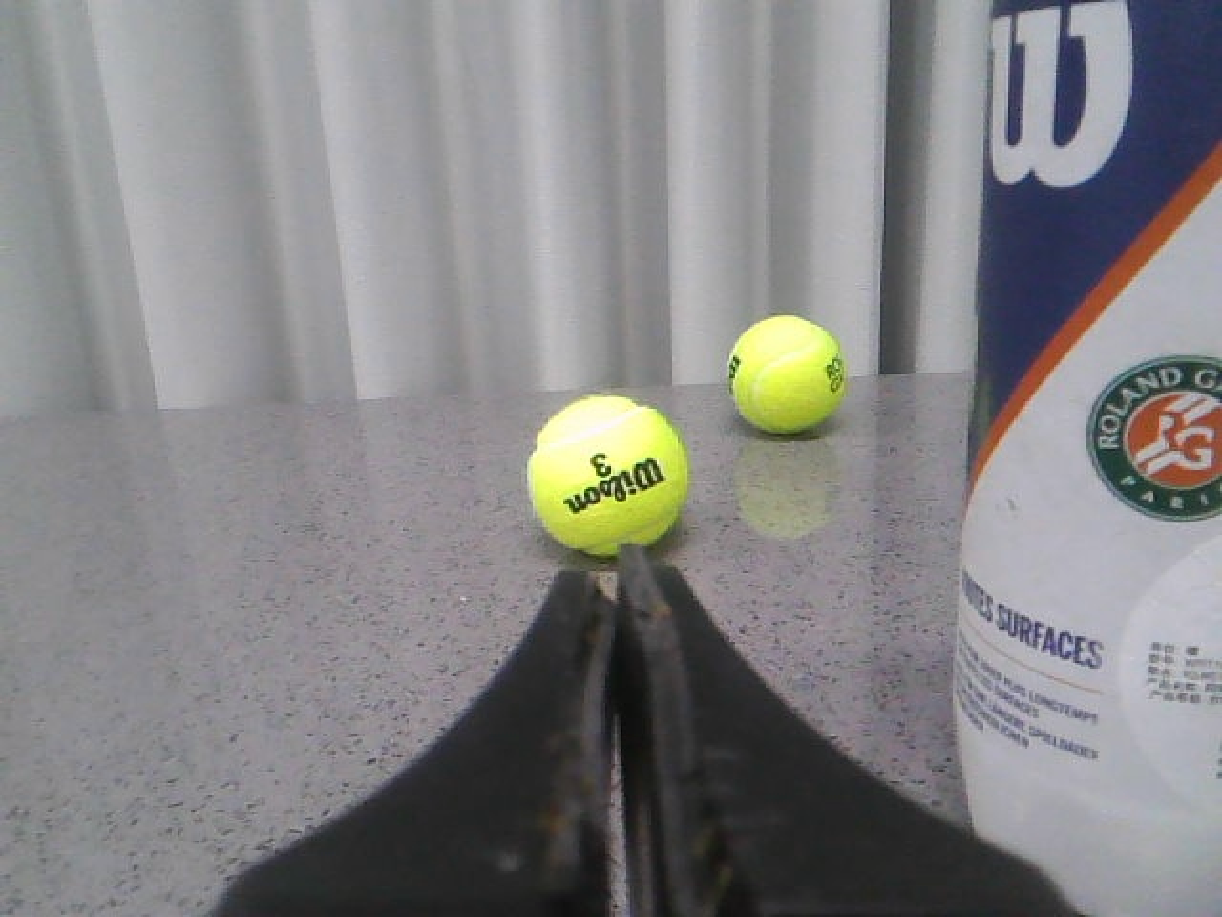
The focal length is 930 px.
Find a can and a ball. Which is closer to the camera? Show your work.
Can: pixel (1100, 480), depth ≈ 17.5 cm
Ball: pixel (606, 476), depth ≈ 36.7 cm
Compare the depths: 17.5 < 36.7
Closer: can
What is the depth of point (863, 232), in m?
0.629
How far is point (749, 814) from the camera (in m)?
0.066
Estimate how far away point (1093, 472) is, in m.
0.176
